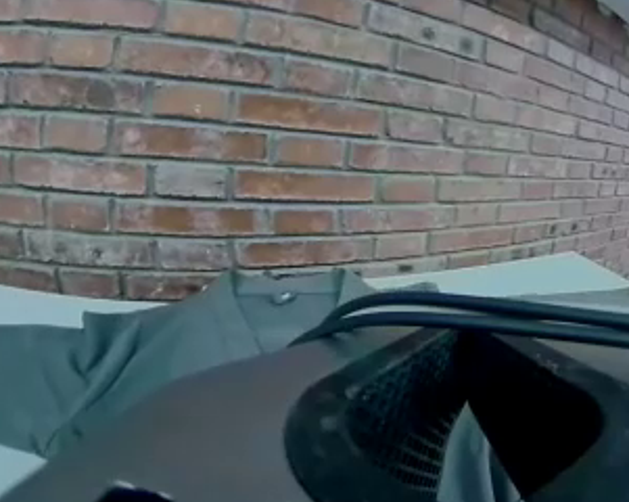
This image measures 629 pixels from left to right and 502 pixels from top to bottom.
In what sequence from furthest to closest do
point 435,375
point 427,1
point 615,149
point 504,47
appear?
1. point 615,149
2. point 504,47
3. point 427,1
4. point 435,375

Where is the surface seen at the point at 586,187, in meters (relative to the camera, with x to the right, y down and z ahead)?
(0.749, -0.145, 0.655)

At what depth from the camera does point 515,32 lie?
442 mm

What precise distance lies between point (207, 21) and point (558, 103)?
747mm

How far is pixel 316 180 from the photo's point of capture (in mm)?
536

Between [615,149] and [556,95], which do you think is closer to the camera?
[556,95]

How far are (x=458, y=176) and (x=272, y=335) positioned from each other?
0.438 metres

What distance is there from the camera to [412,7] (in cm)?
41.6

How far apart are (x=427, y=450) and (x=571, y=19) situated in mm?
867

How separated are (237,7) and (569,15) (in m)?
0.724

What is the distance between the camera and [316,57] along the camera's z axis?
0.447 m

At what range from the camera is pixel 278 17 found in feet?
1.362

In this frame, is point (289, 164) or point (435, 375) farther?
point (289, 164)

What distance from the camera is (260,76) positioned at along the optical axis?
1.486 feet

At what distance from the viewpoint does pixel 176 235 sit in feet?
1.784

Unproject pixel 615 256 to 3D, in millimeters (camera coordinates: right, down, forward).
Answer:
(1076, 96, 833)

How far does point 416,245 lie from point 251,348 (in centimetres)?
37.0

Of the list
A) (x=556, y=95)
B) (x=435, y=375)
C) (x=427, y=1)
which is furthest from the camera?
(x=556, y=95)

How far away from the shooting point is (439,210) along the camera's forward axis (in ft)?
1.966

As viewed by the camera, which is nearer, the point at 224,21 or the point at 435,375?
the point at 435,375

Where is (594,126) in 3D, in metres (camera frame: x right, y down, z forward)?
(0.734, -0.311, 0.571)

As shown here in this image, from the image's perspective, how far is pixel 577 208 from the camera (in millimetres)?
682

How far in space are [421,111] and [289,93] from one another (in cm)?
23.1
